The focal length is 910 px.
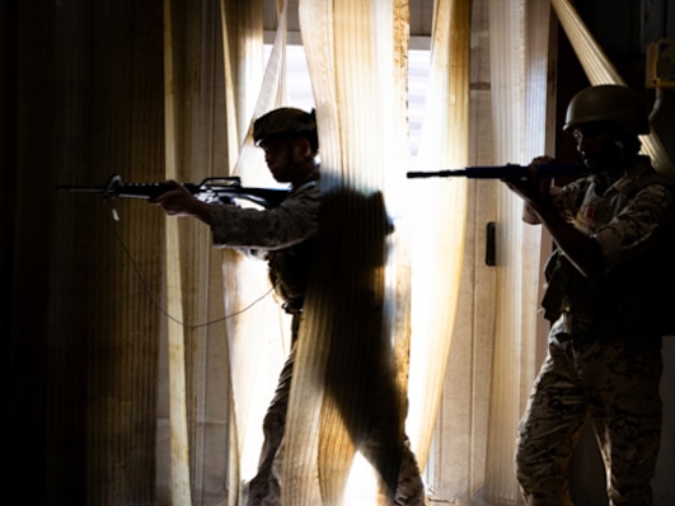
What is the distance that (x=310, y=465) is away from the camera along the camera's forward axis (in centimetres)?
334

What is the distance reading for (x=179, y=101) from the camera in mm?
3558

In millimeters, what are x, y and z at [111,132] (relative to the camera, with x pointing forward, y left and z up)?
(3567, 901, 479)

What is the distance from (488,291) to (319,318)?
91cm

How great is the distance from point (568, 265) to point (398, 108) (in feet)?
3.01

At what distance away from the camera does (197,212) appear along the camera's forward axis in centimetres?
305

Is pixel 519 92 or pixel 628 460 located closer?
pixel 628 460

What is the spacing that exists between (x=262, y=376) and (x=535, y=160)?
135cm

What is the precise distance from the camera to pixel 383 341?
3.38 m

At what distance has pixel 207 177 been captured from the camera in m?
3.61

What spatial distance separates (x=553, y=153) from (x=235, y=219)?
54.2 inches

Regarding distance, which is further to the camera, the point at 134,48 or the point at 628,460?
the point at 134,48

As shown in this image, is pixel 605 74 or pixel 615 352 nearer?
pixel 615 352

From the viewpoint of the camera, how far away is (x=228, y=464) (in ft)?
12.2

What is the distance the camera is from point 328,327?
331 centimetres

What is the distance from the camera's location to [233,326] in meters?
3.51

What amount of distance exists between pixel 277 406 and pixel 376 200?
833mm

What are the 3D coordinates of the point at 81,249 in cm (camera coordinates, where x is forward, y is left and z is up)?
(354, 101, 1)

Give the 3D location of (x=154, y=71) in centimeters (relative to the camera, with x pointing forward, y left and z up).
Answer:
(357, 73, 72)

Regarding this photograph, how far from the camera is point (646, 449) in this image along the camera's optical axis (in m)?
2.90

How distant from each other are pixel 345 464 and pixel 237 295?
2.45 feet
